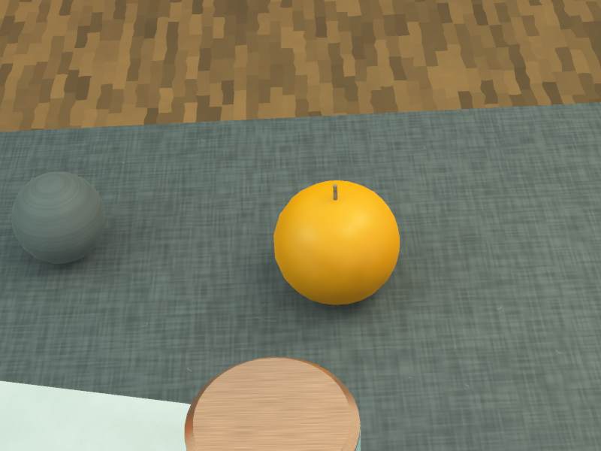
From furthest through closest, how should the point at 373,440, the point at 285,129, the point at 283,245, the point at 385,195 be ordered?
1. the point at 285,129
2. the point at 385,195
3. the point at 283,245
4. the point at 373,440

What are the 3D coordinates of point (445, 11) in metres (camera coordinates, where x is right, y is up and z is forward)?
(0.339, 0.498, 2.553)

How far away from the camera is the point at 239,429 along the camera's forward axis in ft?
1.489

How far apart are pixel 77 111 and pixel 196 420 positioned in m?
1.940

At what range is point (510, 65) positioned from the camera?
7.825 ft

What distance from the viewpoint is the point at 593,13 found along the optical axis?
2521mm

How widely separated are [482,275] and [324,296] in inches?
4.18

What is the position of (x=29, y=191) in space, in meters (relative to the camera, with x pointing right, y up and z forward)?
(-0.163, 0.021, 0.658)

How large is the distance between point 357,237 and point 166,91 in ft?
5.933

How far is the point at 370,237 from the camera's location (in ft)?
2.008

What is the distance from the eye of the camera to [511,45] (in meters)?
2.440

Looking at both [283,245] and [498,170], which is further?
[498,170]

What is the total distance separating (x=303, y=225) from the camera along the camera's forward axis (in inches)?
24.21

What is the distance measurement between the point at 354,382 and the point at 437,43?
193.1 centimetres

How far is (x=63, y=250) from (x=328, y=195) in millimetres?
166

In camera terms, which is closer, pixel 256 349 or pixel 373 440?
pixel 373 440

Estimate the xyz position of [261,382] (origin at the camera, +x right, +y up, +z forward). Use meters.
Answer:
(-0.017, -0.068, 0.472)

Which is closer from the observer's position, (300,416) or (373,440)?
(300,416)

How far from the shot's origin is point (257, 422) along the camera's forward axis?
45.6 cm

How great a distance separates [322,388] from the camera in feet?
1.536

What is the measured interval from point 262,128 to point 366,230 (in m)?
0.196

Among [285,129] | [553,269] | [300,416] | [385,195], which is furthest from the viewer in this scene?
[285,129]

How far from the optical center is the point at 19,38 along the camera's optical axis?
8.333 feet
